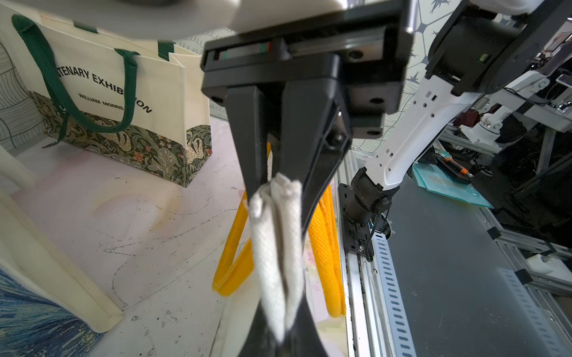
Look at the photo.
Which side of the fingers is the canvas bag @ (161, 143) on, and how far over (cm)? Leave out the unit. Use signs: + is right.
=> -25.1
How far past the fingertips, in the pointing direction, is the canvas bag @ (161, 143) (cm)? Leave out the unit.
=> 34.0
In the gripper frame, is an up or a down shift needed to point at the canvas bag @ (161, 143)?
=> down
